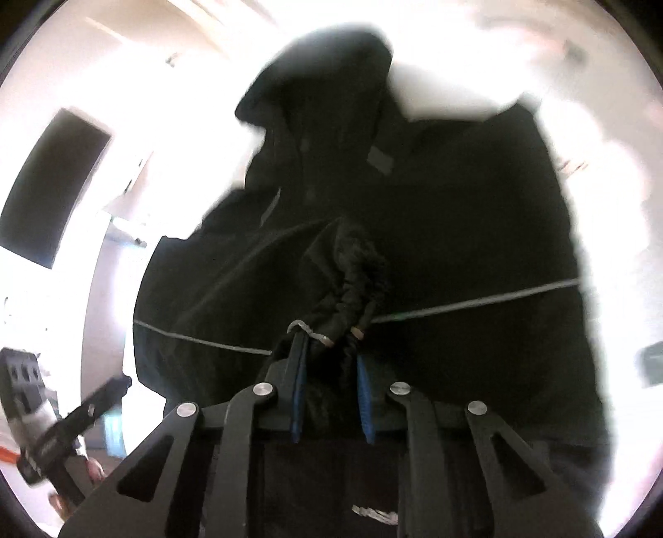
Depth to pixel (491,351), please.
Pixel (491,351) sits about 0.135 meters away.
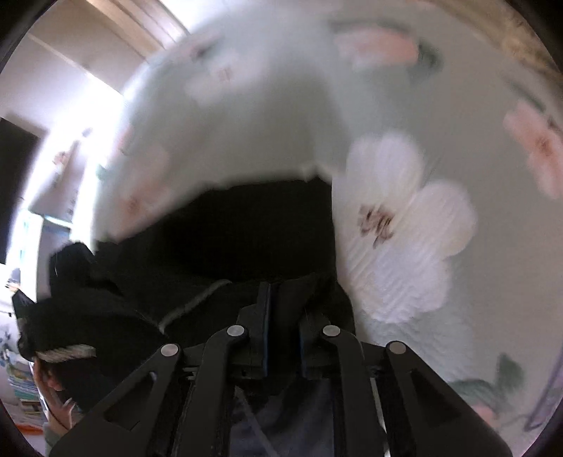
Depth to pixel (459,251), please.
Pixel (459,251) sits about 0.136 meters away.
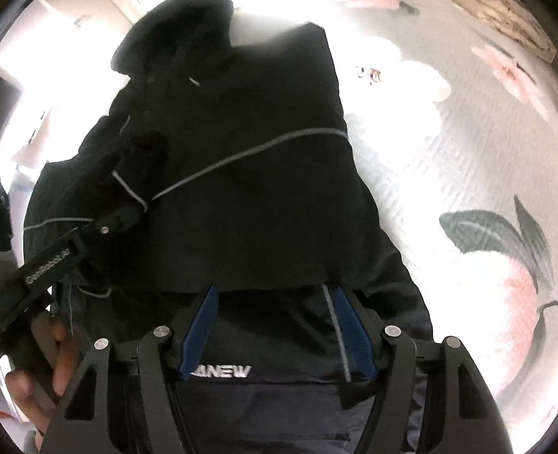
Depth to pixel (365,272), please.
Pixel (365,272) sits about 0.128 meters away.
